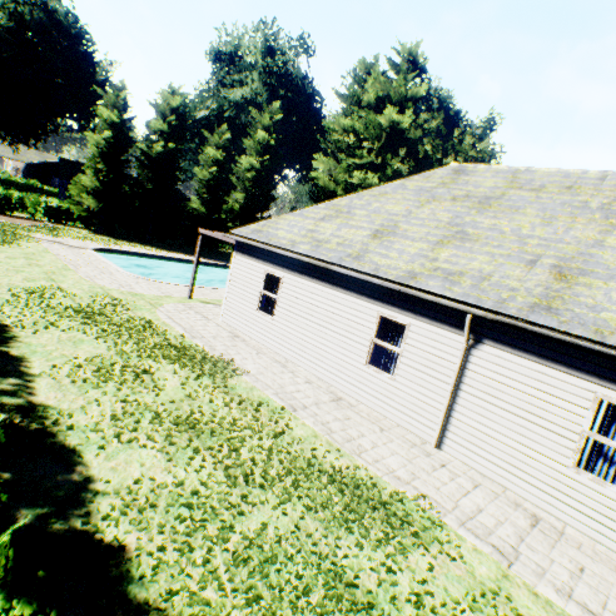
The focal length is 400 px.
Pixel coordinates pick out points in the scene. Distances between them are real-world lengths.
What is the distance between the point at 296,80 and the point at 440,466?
184 feet

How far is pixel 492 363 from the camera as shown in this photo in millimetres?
8544

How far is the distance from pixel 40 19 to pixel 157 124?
16886 mm

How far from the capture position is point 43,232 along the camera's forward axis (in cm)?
2690

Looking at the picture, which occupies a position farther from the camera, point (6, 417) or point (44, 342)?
point (44, 342)

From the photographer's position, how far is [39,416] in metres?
6.87

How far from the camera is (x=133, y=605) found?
4.19 meters

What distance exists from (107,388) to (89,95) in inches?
2150

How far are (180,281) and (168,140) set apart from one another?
13.1m

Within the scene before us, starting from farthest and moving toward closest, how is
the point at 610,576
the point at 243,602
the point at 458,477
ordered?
the point at 458,477 → the point at 610,576 → the point at 243,602

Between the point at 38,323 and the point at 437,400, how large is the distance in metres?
10.7

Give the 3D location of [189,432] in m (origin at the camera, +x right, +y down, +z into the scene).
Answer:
(-2.20, 2.31, 7.56)

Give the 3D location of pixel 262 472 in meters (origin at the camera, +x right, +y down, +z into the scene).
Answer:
(-0.77, 2.78, 6.86)

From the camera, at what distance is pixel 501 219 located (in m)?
10.9

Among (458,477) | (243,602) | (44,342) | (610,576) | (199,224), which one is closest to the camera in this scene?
(243,602)

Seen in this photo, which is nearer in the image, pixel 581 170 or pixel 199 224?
pixel 581 170

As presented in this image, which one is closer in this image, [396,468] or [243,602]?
[243,602]

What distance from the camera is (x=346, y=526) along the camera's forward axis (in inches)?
236

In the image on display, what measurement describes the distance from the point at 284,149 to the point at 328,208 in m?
44.6

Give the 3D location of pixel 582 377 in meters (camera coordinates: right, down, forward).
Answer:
(5.11, 1.28, 7.40)

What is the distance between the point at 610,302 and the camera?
7635 millimetres

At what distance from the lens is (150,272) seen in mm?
29797

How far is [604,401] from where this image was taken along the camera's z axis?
748 cm
